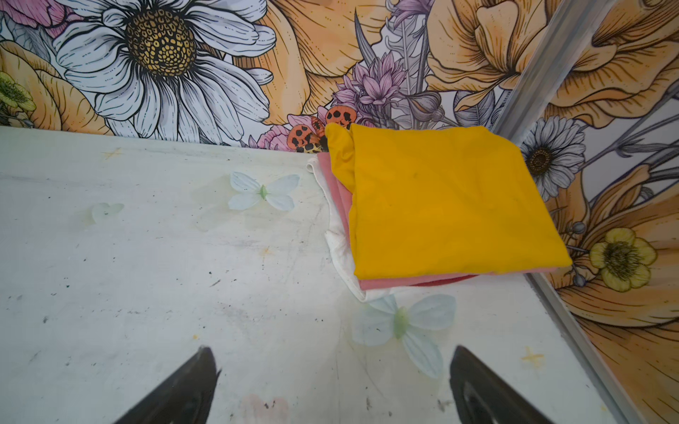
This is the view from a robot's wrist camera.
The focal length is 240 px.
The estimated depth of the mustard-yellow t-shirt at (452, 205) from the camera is 23.5 centimeters.
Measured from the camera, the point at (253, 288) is 24.1 centimeters away.
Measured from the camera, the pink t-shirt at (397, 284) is 22.8 centimeters away.
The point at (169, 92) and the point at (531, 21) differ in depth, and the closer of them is the point at (531, 21).
